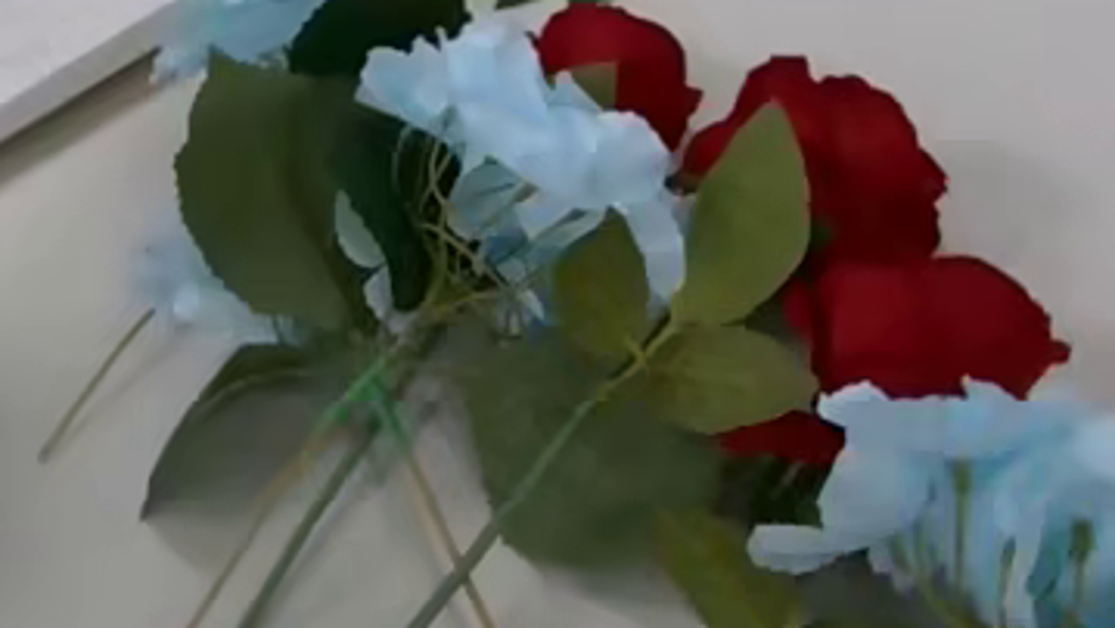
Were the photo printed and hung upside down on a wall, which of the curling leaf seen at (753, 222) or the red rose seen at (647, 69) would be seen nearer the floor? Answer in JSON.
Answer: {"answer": "the red rose"}
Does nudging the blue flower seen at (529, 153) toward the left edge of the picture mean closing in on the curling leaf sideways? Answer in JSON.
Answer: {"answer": "no"}
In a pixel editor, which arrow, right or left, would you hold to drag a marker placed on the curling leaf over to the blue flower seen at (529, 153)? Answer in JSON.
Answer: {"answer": "left"}
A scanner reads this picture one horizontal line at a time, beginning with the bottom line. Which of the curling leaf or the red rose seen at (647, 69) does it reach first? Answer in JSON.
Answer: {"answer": "the curling leaf"}
